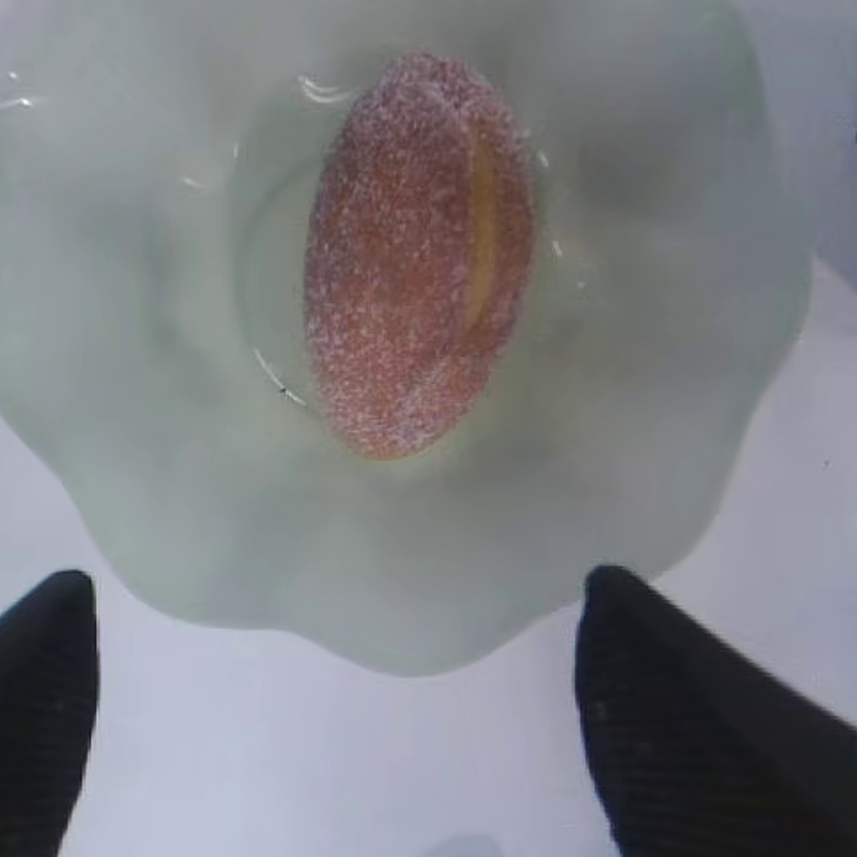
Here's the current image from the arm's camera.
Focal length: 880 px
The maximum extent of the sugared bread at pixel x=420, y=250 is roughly eleven centimetres.
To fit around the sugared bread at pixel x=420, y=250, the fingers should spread six centimetres.
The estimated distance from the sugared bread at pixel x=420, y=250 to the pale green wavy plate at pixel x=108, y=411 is ten centimetres.
